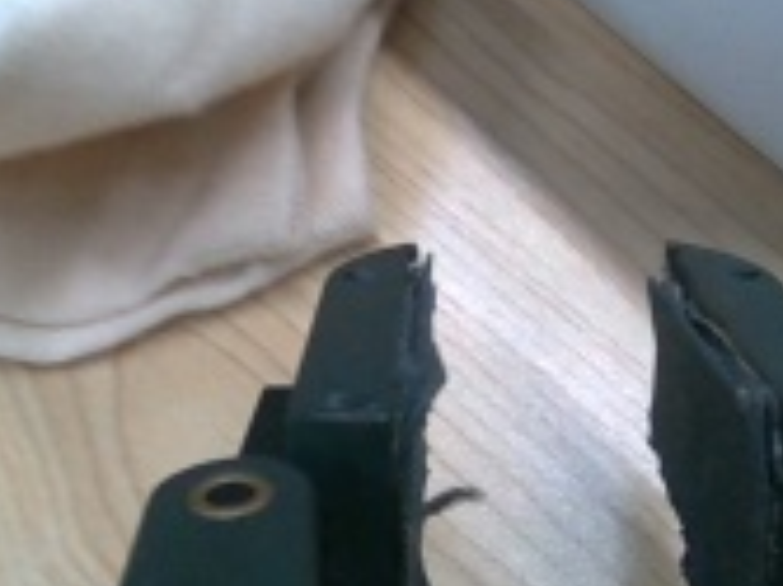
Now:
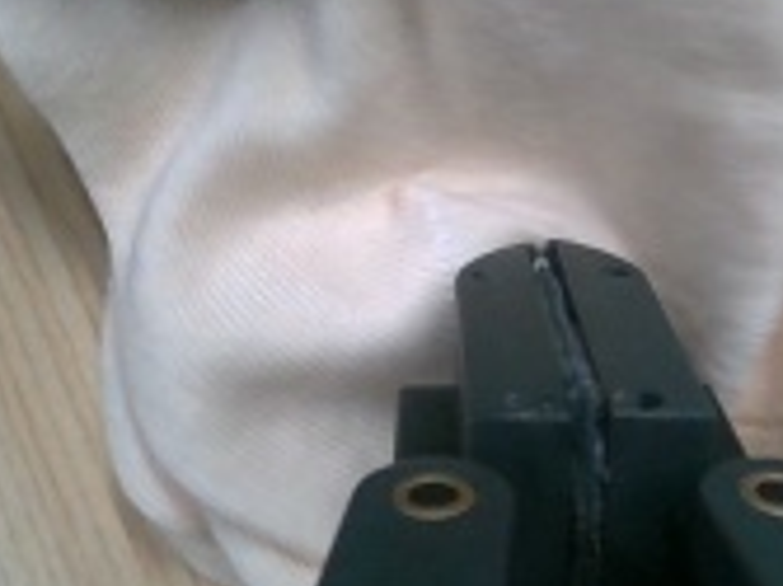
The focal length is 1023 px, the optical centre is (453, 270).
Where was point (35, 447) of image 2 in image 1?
out of view
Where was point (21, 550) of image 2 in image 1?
out of view
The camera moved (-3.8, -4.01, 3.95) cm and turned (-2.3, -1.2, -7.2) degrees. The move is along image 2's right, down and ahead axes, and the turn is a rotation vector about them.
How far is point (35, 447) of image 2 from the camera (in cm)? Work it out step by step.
Match in image 1: out of view, so can't triangulate
Depth ≈ 12.2 cm
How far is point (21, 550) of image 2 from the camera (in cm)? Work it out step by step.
Match in image 1: out of view, so can't triangulate
Depth ≈ 11.6 cm
